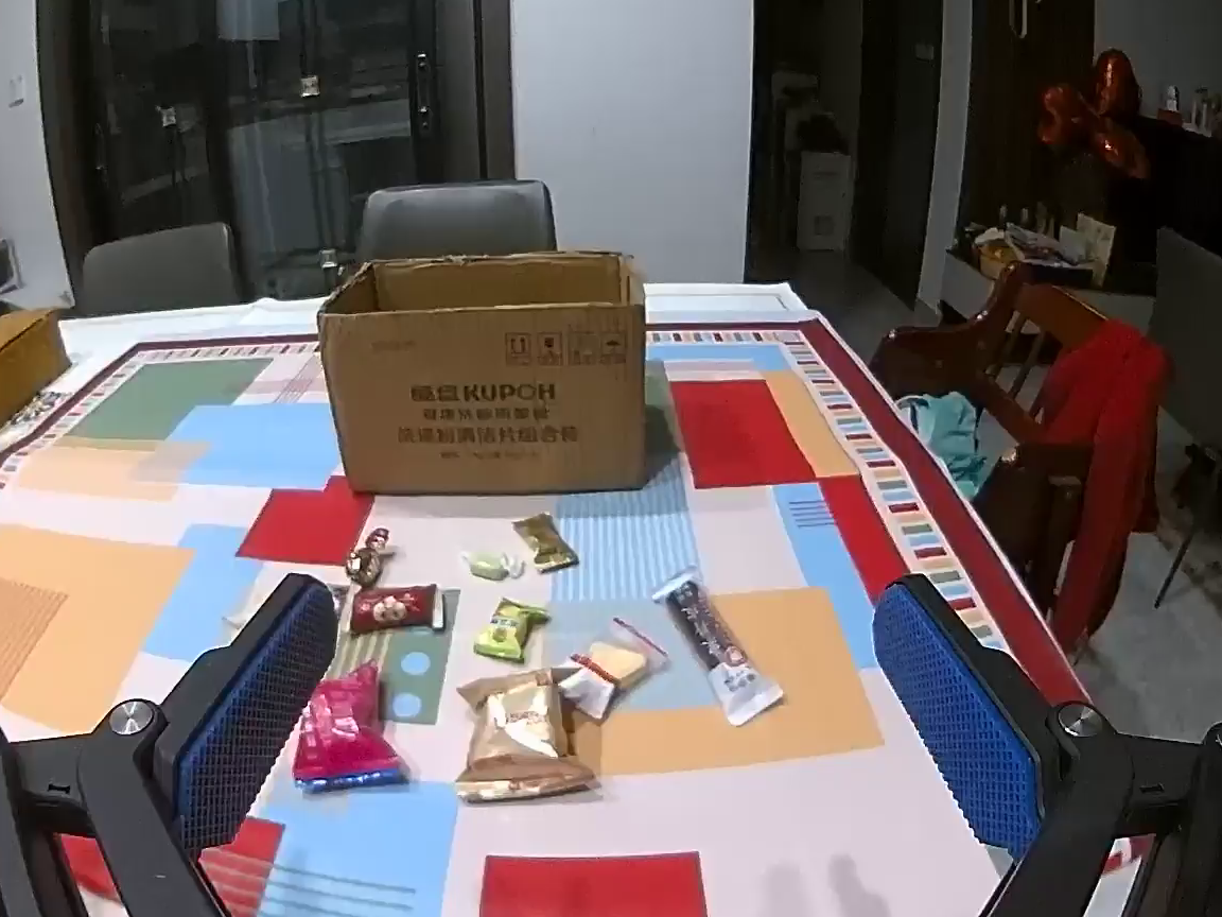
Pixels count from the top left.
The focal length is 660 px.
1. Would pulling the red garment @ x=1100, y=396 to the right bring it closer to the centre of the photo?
No.
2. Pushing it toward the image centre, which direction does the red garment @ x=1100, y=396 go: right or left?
Left.
